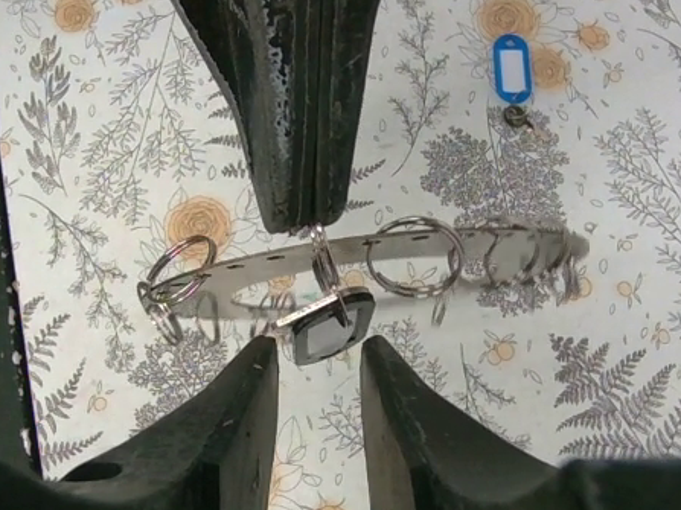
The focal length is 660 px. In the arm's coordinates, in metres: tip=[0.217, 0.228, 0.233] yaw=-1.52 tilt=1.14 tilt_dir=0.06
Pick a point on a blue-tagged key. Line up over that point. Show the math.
Blue-tagged key: pixel (511, 52)
Where the gripper would land: (334, 407)
Error right in the image ≈ 0.113 m
Error up in the image ≈ 0.220 m
Image right, in the arm's axes = (cos(yaw), sin(yaw)) = (cos(-1.52), sin(-1.52)) = (0.051, -0.999)
Image up, in the arm's axes = (-sin(yaw), cos(yaw)) = (0.999, 0.051)
Move = error right × image right + error up × image up = 0.113 × (0.051, -0.999) + 0.220 × (0.999, 0.051) = (0.226, -0.102) m
New position = tip + move = (0.217, 0.228) + (0.226, -0.102) = (0.443, 0.126) m
Distance to move = √(0.226² + (-0.102)²) = 0.248 m
Lined up already (within 0.02 m)? 0.248 ≥ 0.02, so no
